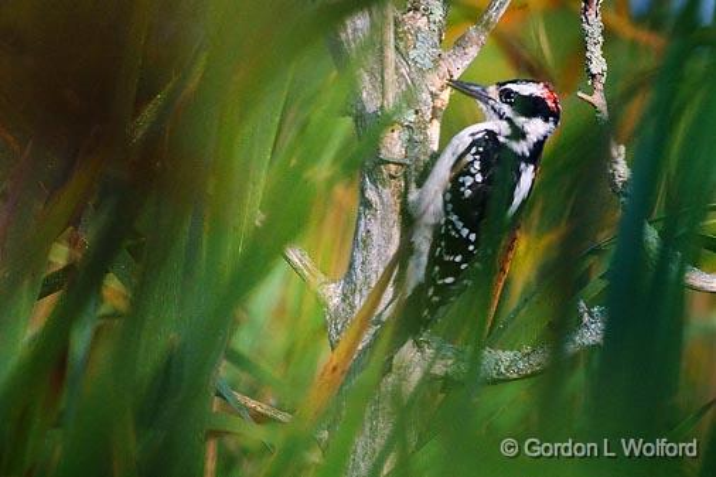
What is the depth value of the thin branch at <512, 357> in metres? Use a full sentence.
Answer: The camera is separated from the thin branch at <512, 357> by 0.949 m.
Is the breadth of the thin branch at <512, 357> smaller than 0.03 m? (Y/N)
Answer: Y
